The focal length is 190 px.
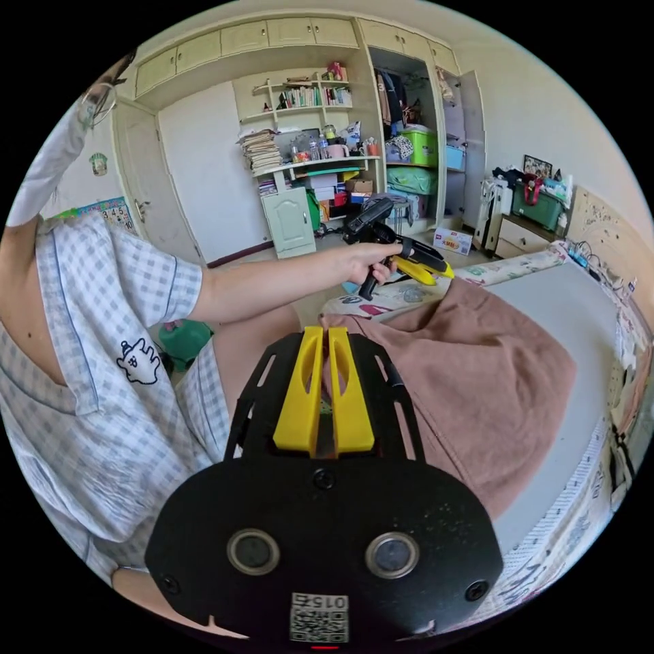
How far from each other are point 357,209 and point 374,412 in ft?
7.623

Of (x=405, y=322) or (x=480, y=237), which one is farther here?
(x=480, y=237)

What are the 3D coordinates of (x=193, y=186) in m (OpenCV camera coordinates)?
(-1.532, -1.651, 1.453)

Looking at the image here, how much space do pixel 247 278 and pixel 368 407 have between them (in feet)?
0.905

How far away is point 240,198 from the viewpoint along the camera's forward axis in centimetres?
176.7

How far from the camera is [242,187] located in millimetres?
1692

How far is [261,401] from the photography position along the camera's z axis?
0.236 ft

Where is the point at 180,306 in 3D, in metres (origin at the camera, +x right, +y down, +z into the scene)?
(-0.227, -0.039, 0.240)

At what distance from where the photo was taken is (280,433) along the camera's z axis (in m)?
0.061

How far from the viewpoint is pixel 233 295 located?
276mm

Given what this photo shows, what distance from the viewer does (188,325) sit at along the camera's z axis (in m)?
0.901

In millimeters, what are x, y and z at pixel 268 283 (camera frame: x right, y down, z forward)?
(-94, -77, 283)

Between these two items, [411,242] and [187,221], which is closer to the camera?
[411,242]

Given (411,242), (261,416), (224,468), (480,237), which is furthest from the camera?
(480,237)

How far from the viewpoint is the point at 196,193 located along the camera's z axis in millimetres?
1527

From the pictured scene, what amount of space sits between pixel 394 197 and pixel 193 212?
7.163 feet

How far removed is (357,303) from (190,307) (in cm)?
29.6

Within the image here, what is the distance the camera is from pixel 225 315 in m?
0.290

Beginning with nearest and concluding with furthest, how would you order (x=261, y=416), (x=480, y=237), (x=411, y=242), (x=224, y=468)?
(x=224, y=468), (x=261, y=416), (x=411, y=242), (x=480, y=237)

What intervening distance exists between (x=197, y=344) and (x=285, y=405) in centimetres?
118.3

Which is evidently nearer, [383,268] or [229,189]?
[383,268]

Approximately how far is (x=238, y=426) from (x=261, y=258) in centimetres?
233.0

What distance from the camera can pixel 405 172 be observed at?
5.059 feet
